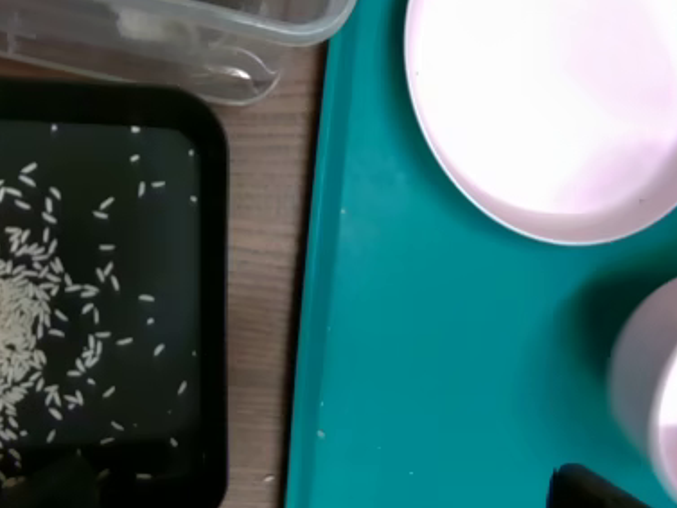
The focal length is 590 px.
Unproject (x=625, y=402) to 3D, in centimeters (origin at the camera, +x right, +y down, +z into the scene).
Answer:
(14.0, 7.3, 28.3)

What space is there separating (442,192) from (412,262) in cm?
3.9

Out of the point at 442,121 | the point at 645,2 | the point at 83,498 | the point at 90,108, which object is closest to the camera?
the point at 83,498

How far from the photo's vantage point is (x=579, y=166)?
1.038 ft

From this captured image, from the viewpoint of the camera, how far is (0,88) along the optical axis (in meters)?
0.224

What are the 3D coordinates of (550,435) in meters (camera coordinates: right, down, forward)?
(0.118, 0.101, 0.322)

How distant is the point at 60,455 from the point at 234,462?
0.263 ft

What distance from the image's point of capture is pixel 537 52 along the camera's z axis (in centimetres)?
30.9

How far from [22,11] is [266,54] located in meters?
0.102

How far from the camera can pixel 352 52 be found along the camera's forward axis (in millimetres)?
286

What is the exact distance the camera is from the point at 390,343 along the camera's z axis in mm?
297

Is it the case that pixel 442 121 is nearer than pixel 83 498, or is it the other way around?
pixel 83 498

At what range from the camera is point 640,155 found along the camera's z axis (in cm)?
32.4

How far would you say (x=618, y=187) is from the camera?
1.053ft

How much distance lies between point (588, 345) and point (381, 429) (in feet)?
0.416

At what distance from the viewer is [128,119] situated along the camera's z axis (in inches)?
10.07

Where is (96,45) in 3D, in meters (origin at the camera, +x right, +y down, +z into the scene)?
(-0.105, -0.090, 0.253)

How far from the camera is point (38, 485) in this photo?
7.7 centimetres

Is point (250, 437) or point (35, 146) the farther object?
point (250, 437)

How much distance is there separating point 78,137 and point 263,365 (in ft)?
0.440

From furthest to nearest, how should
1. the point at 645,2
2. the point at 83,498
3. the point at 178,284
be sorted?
the point at 645,2, the point at 178,284, the point at 83,498

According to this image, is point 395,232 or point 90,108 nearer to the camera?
point 90,108

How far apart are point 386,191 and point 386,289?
1.95 inches
